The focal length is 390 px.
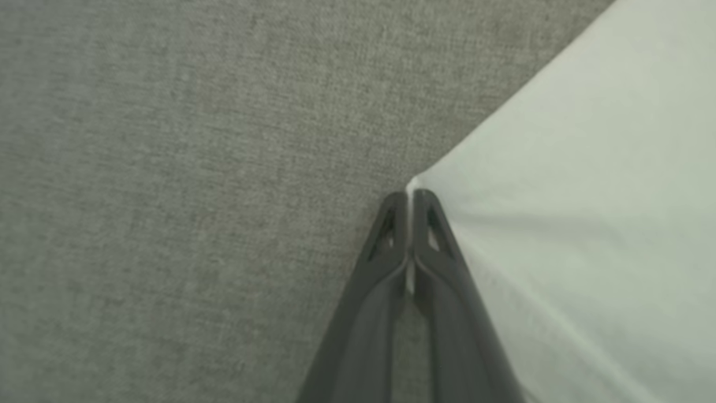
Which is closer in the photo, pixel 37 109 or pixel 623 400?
pixel 623 400

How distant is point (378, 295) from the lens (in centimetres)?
7.2

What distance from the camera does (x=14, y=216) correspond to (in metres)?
0.11

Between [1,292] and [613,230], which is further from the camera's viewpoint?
[1,292]

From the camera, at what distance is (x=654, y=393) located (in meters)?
0.08

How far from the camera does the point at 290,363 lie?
0.10 m

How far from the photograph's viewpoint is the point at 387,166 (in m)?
0.09

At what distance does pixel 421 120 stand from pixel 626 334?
0.07 m

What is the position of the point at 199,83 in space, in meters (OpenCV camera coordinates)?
(-0.041, -0.031, 0.103)

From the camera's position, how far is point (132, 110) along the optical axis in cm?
10.6

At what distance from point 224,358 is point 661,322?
10.3cm

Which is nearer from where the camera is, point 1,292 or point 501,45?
point 501,45

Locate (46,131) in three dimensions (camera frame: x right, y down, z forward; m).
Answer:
(-0.086, -0.020, 0.111)

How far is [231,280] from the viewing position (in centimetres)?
9.8

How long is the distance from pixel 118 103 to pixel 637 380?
146 mm

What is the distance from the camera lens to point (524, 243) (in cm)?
8.7

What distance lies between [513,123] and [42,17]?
139 millimetres
